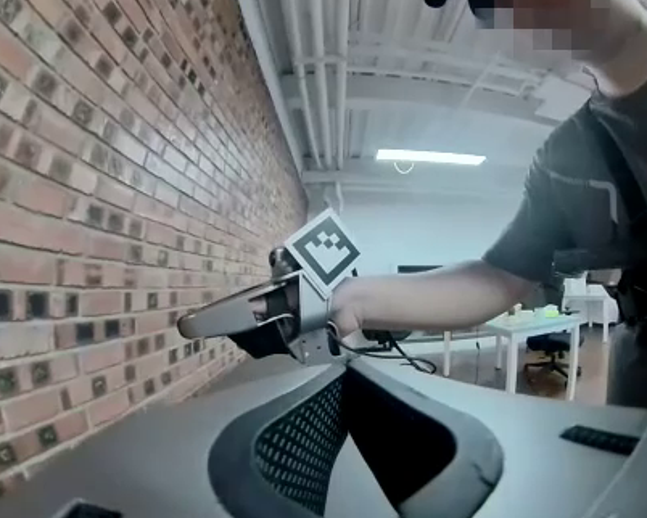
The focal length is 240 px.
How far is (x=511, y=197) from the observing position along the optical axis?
3117mm

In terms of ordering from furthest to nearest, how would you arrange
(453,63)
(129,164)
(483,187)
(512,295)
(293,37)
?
(483,187)
(453,63)
(293,37)
(129,164)
(512,295)

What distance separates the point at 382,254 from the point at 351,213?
0.790 meters

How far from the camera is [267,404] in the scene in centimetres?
7.5

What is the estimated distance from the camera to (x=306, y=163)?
10.143ft

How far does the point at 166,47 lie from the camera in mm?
506

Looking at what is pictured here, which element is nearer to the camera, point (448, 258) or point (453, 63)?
point (453, 63)

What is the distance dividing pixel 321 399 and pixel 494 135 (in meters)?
3.390

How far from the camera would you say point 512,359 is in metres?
1.452

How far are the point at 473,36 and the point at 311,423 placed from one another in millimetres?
2377

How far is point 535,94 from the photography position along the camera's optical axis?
1363 millimetres

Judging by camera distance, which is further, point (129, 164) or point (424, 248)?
point (424, 248)

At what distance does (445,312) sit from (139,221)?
71.1cm

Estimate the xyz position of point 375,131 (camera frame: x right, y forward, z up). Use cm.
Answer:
(60.7, 263.7, 153.8)

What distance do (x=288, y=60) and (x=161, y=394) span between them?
234.6cm

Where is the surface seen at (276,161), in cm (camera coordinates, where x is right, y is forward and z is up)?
(-38.8, 183.4, 76.3)

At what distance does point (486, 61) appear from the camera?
50.03 inches

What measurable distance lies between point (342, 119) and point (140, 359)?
218.9cm

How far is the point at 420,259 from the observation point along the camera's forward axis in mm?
3554

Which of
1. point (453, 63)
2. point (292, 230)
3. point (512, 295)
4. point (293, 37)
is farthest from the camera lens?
point (292, 230)

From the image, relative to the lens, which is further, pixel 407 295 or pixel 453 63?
pixel 453 63

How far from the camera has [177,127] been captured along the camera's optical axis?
66.1 cm

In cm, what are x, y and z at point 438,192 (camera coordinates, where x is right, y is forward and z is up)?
(162.1, 312.0, 93.6)
